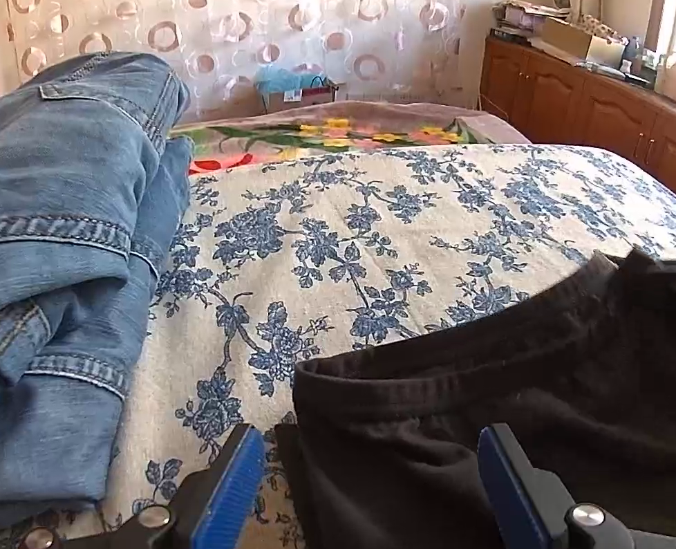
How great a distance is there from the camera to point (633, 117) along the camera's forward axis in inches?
47.48

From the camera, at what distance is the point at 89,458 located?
13.3 centimetres

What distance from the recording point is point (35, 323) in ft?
0.409

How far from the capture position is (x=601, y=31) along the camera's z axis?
1.394 m

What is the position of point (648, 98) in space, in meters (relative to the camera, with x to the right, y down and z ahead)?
(1.081, -0.676, 1.134)

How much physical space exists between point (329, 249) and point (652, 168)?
58.30 inches

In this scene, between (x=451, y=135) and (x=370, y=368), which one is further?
(x=451, y=135)

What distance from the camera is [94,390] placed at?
146mm

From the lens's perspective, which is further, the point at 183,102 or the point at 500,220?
the point at 500,220

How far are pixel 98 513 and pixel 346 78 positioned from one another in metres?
2.078

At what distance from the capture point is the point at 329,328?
212 millimetres

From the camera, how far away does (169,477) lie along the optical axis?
146mm

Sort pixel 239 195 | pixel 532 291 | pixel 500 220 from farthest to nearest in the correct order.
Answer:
pixel 239 195 → pixel 500 220 → pixel 532 291

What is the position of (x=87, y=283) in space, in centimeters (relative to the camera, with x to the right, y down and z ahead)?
(-10.2, 0.1, 15.2)

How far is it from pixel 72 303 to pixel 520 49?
7.066 ft

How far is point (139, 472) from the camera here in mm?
147

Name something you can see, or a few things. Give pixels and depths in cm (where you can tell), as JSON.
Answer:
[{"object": "black pants", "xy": [515, 415]}, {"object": "bed", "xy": [412, 222], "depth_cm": 29.0}]

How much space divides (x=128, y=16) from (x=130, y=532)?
2.036 meters
